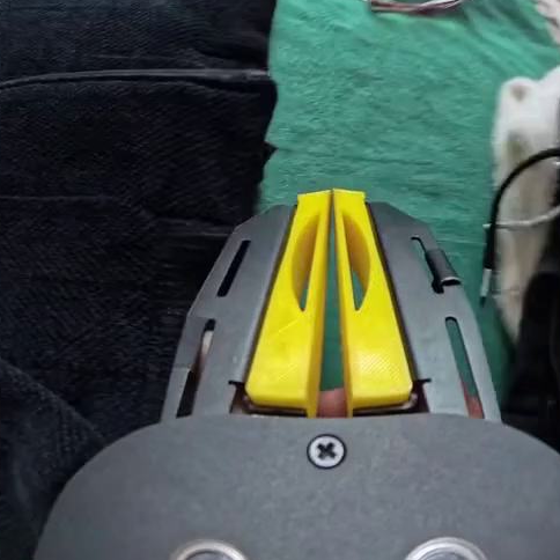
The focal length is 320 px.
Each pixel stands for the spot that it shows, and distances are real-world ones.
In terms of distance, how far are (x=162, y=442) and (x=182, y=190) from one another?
0.138 m

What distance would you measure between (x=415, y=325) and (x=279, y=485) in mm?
45

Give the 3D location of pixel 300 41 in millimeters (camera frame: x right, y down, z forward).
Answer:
(10, -182, 206)

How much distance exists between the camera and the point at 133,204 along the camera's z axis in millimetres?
162

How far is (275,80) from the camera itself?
0.202 metres

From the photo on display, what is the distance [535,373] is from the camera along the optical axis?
171mm

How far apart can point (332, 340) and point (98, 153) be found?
0.557ft

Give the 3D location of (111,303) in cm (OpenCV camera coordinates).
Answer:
(-8.5, 1.5, 15.8)

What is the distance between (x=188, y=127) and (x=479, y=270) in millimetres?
213

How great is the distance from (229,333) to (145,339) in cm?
10.1

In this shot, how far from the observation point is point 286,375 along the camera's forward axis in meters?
0.070

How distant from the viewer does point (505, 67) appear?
0.738 feet

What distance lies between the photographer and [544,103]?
159mm

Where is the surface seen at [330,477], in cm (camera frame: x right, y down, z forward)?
(0.7, 3.2, 4.9)

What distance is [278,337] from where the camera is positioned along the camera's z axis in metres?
0.076

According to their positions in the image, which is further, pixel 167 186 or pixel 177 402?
pixel 167 186

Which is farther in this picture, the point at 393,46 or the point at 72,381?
the point at 393,46

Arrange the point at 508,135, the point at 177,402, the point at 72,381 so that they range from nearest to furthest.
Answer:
the point at 177,402, the point at 72,381, the point at 508,135

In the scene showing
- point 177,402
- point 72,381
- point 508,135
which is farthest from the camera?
point 508,135

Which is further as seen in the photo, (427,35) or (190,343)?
(427,35)

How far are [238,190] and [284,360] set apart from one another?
12.6cm

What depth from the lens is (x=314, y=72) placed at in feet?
0.673

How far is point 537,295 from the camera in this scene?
0.550ft
